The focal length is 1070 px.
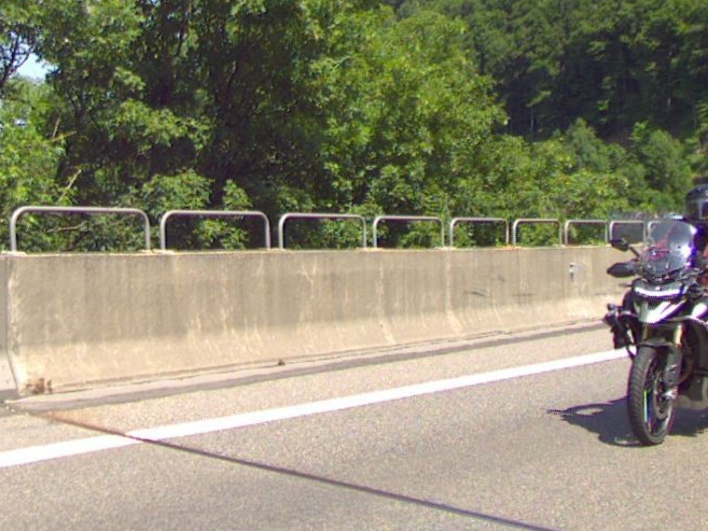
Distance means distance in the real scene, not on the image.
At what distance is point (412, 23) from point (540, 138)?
4444 mm

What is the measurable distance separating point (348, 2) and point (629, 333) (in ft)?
44.6

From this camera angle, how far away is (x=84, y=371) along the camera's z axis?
9286 millimetres

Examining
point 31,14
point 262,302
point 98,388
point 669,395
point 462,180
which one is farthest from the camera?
point 462,180

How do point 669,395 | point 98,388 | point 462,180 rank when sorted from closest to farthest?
1. point 669,395
2. point 98,388
3. point 462,180

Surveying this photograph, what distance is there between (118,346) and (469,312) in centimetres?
651

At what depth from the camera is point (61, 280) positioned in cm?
920

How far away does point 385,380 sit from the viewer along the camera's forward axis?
10.5m

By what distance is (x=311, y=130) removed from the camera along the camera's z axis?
73.4 ft

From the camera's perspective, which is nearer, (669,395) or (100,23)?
(669,395)

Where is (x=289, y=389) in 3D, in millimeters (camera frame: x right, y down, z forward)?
(-581, 1058, 9660)

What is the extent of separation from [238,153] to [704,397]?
1515cm

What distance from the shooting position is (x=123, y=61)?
62.9 feet

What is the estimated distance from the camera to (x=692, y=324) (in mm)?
8365

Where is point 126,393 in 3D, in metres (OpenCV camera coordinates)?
(-1.91, 1.06, 8.99)

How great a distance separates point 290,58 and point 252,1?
2.77 meters

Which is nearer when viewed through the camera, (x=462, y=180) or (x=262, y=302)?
(x=262, y=302)

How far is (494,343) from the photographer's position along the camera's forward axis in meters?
14.2

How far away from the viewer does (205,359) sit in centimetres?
1057

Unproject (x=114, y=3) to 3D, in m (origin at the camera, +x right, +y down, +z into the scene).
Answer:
(-3.60, -3.87, 15.96)

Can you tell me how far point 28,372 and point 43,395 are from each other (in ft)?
0.99

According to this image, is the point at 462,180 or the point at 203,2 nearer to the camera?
the point at 203,2

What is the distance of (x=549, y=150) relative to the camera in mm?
32236
